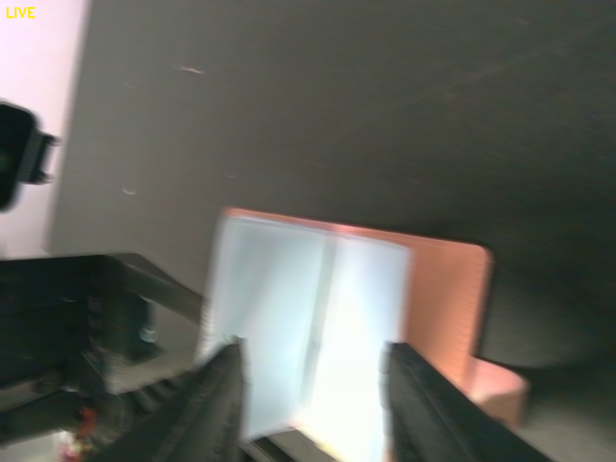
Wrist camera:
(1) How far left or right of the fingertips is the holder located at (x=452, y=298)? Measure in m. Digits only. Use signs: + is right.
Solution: +0.05
